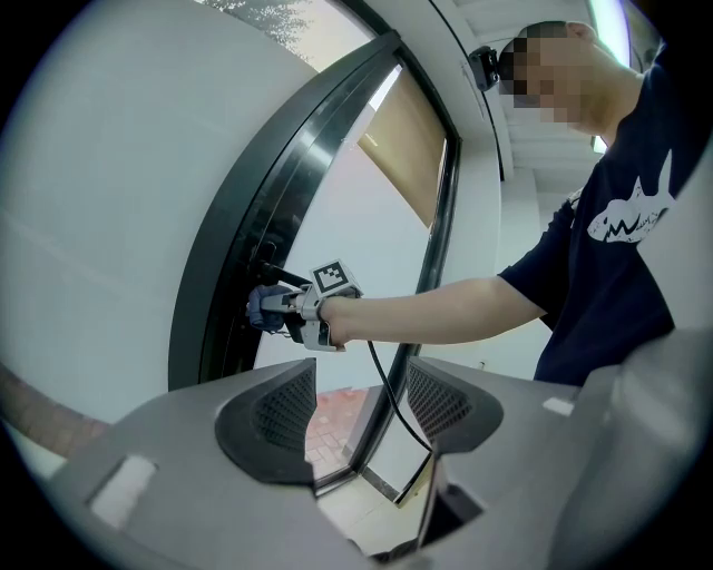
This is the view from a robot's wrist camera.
- The point at (428, 408) or the cloth at pixel (257, 316): which one is nearer the camera? Tell me briefly.
- The point at (428, 408) is closer to the camera.
- Which of the two, the point at (513, 238) or the point at (232, 323), is further from the camera? Tell me briefly.
- That would be the point at (513, 238).
- How far does the point at (441, 262) lie from the point of view of this shot? Tell me briefly.
- Around 37.0 in.
- Who's farther from the camera here, the point at (398, 160) or the point at (474, 252)? Tell me briefly.
- The more distant is the point at (474, 252).
- What's the distance between the cloth at pixel (257, 316) and the point at (474, 252)? Tell me briefly.
- About 42.2 in.
- What's the camera depth reading for the point at (273, 239)? Tell me briefly.
- It's about 13.5 in away.
- I'd like to know the distance between the point at (441, 262) and the point at (428, 408). Tell me briefly.
- About 39.5 in apart.
